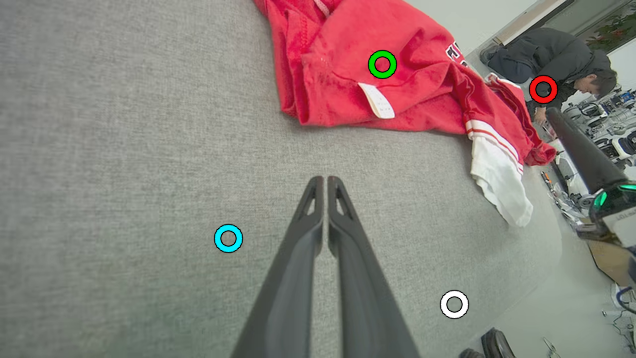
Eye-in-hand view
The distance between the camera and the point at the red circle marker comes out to 211.1cm.
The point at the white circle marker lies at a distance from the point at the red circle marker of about 285.6cm.
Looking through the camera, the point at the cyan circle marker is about 11.6cm away.
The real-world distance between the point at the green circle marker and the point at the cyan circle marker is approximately 17.1cm.
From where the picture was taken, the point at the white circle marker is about 19.7cm away.
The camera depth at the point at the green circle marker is 19.4cm.
